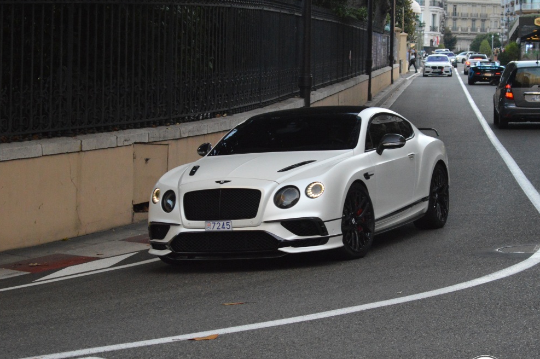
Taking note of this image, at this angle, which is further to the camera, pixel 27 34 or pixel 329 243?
pixel 27 34

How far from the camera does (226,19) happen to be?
15.3 meters

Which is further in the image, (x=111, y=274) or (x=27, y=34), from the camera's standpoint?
(x=27, y=34)

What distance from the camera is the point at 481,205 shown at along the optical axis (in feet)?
40.1

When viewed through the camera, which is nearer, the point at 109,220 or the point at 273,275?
the point at 273,275

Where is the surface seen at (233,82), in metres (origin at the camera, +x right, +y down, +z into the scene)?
(-0.59, -1.56, 15.62)

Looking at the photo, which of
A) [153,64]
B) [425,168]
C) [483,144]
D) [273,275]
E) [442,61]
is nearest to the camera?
[273,275]

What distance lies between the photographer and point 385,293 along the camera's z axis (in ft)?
24.0

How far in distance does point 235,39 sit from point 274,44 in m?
2.67

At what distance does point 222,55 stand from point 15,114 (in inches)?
201

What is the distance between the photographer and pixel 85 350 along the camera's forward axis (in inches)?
235

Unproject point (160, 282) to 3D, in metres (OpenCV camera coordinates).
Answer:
(-0.95, 0.89, 8.37)

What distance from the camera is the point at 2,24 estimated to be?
10404 millimetres

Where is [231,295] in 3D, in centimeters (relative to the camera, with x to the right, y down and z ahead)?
(-30, 91, 752)

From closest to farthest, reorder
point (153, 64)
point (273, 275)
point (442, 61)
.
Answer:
1. point (273, 275)
2. point (153, 64)
3. point (442, 61)

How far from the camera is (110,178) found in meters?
11.6

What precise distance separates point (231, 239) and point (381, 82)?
37358 millimetres

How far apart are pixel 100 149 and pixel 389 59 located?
4341cm

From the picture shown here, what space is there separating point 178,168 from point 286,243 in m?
1.73

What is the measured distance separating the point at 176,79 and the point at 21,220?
3861 mm

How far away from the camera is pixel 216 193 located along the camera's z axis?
335 inches

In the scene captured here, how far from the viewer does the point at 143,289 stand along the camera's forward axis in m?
8.05

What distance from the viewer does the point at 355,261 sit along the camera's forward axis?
880 centimetres
